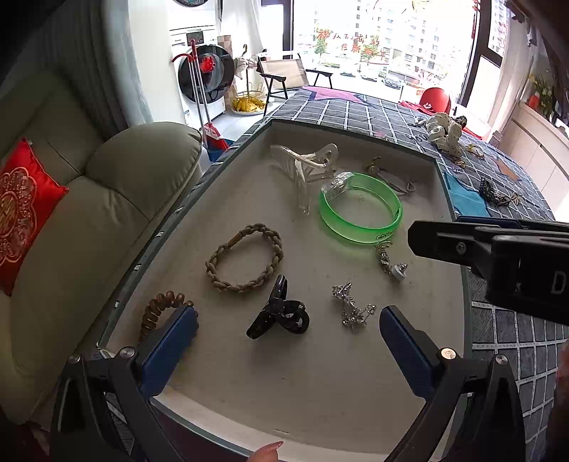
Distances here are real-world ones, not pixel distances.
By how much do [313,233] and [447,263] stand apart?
0.392 feet

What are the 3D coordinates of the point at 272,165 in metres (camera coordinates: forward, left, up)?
(0.230, 0.016, 0.086)

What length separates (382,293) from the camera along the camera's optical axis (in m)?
0.144

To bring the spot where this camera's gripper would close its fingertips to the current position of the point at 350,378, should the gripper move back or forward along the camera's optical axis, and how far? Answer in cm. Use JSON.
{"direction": "back", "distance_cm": 2.0}

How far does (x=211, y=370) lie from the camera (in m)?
0.113

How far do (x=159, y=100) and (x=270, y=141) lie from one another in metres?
0.882

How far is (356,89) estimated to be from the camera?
1664 millimetres

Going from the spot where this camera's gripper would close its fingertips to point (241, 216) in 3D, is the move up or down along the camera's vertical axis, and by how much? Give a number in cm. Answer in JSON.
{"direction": "up", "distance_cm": 5.8}

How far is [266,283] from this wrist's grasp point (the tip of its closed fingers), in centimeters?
2.4

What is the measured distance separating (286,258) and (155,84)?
101.7cm

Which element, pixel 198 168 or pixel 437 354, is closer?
pixel 437 354

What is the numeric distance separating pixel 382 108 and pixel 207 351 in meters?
0.555

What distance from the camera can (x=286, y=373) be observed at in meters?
0.114

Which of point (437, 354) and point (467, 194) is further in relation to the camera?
point (467, 194)

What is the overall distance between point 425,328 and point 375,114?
42.0 cm

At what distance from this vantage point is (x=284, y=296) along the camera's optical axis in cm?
13.5

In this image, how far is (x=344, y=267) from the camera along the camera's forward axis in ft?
0.513

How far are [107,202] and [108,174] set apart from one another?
0.387 ft

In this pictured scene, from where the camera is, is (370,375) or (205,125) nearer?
(370,375)

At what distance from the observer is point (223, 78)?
132.9 cm

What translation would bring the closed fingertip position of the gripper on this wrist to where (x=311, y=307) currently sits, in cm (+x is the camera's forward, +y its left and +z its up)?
(0.8, -1.6, -0.7)

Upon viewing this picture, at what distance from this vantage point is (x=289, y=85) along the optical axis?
133.3cm

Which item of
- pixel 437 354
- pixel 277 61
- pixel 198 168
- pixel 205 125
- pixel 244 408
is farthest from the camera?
pixel 277 61

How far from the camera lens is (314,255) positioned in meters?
0.162

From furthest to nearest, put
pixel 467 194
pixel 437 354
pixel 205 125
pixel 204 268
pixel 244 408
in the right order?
1. pixel 205 125
2. pixel 467 194
3. pixel 204 268
4. pixel 244 408
5. pixel 437 354

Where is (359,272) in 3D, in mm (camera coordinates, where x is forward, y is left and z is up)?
(154, -53, -21)

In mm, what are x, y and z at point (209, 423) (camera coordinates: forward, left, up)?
(85, 42, -98)
